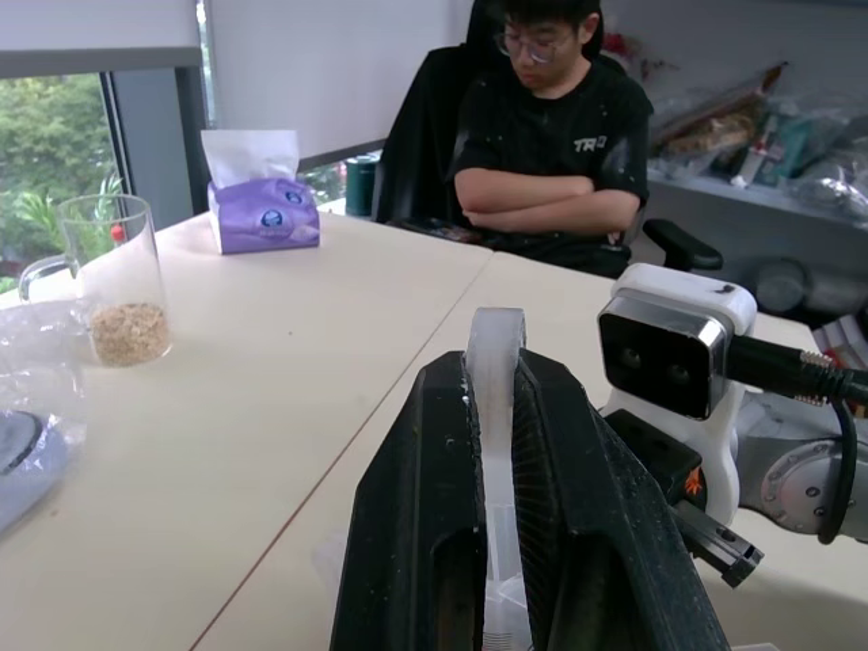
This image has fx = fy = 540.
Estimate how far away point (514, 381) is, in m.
0.09
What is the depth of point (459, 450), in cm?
6.8
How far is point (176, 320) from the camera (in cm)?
50.2
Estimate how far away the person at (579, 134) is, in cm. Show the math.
Physical size ≈ 38.7 cm
Edge pixels: (459, 115), (648, 146)
Size in the image = √((648 - 459)² + (146 - 115)²) = 192 px
Distance = focal length · physical size / size in the image = 540 · 38.7 / 192 = 108.8 cm
